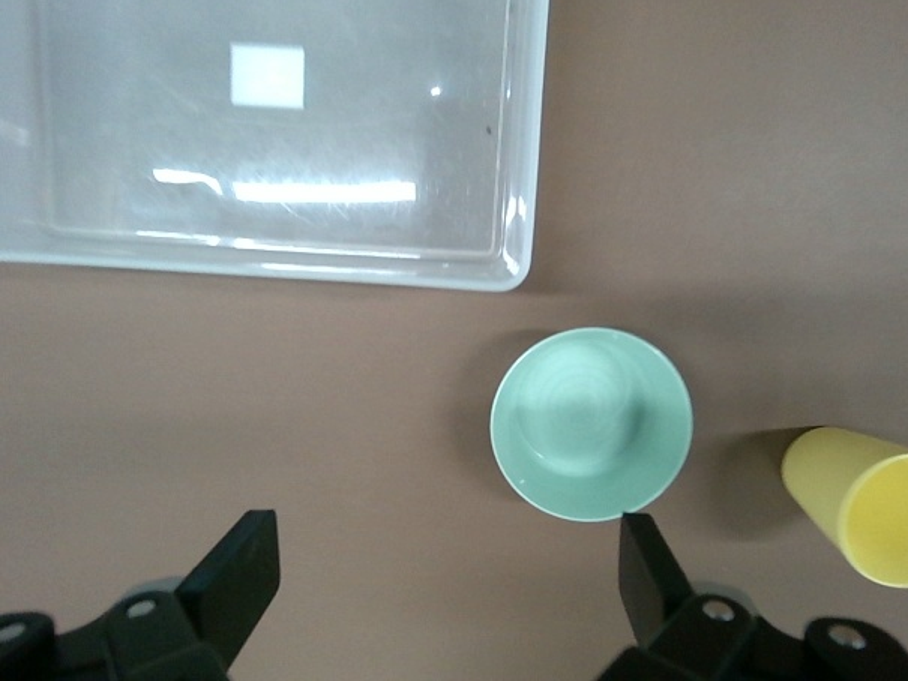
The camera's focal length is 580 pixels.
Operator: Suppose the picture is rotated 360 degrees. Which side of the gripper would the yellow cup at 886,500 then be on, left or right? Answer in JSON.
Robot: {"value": "right"}
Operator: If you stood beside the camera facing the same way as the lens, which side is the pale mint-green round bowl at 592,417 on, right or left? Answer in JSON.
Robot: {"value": "right"}
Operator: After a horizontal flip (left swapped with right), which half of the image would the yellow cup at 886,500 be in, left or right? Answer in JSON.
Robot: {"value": "left"}
